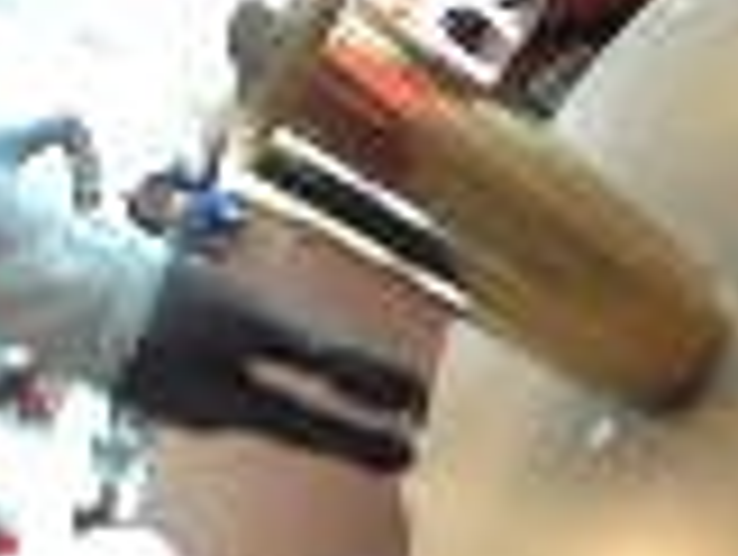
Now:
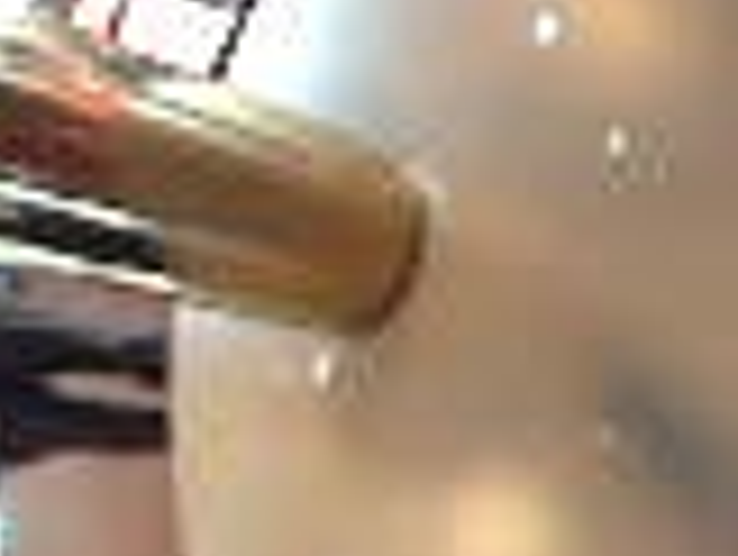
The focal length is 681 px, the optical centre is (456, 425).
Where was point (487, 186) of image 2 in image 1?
out of view
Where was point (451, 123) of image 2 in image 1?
out of view
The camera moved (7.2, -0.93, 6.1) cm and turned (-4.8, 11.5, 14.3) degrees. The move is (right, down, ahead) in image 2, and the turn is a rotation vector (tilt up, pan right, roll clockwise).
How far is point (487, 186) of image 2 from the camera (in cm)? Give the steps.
Same point in image 1: out of view, so can't triangulate
Depth by eye ≈ 31.3 cm
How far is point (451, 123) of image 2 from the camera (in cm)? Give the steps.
Same point in image 1: out of view, so can't triangulate
Depth by eye ≈ 33.5 cm
